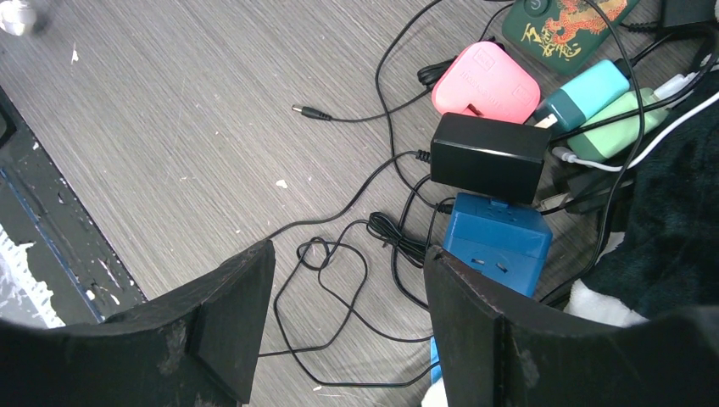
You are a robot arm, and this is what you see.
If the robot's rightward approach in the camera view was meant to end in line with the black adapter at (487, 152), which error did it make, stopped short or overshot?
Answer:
stopped short
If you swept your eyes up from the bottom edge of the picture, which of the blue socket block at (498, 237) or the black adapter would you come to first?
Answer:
the blue socket block
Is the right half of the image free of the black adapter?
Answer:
no
